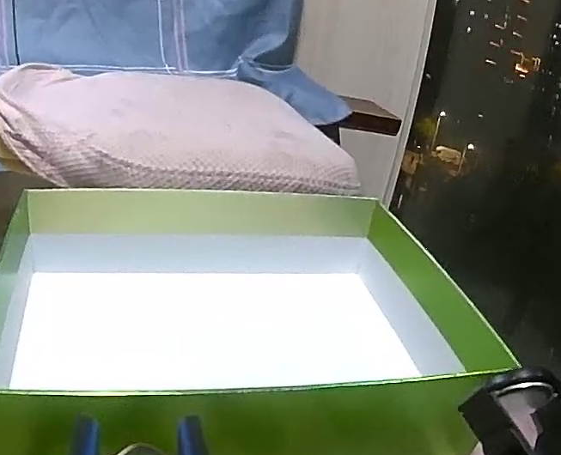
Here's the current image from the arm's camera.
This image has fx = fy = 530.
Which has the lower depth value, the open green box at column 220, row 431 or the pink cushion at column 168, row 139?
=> open green box
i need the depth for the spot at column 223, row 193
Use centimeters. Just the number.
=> 38.3
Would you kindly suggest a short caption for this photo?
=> Open green box beside a pink cushion
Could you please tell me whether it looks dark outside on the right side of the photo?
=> Yes, it looks dark.
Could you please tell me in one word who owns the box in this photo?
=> Unknown
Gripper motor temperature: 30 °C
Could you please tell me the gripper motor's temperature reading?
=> The gripper motor's temperature reading is 30 °C.
